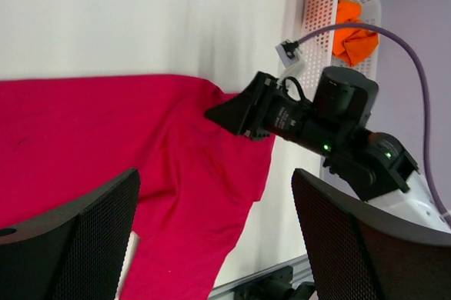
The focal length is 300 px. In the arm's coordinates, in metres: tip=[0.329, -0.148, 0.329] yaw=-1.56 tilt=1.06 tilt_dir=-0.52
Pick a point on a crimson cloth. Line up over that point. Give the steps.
Crimson cloth: at (54, 138)
Going straight down, the gripper lands at: (52, 146)
Gap right in the image ≈ 0.002 m
Gap up in the image ≈ 0.010 m
Image right, in the arm's axes = (cos(yaw), sin(yaw)) = (cos(-1.56), sin(-1.56)) = (0.011, -1.000)
Image up, in the arm's axes = (-sin(yaw), cos(yaw)) = (1.000, 0.011)
Move = gap right × image right + gap up × image up = 0.002 × (0.011, -1.000) + 0.010 × (1.000, 0.011) = (0.010, -0.002) m
Target = tip + move = (0.329, -0.148) + (0.010, -0.002) = (0.339, -0.150) m
Distance to move = √(0.010² + (-0.002)²) = 0.010 m
Lined up before moving (within 0.02 m)? 0.010 < 0.02, so yes
